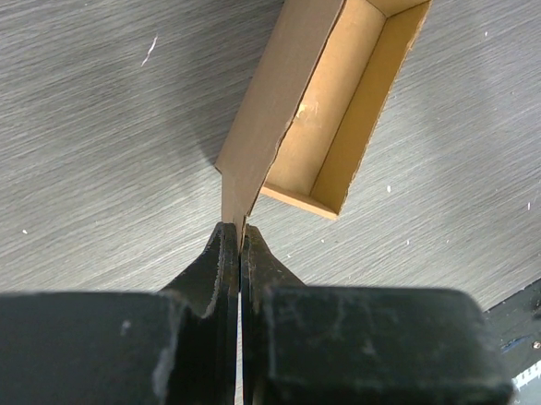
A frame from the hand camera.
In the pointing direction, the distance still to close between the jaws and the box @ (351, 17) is 20.9 cm.
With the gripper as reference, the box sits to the right.
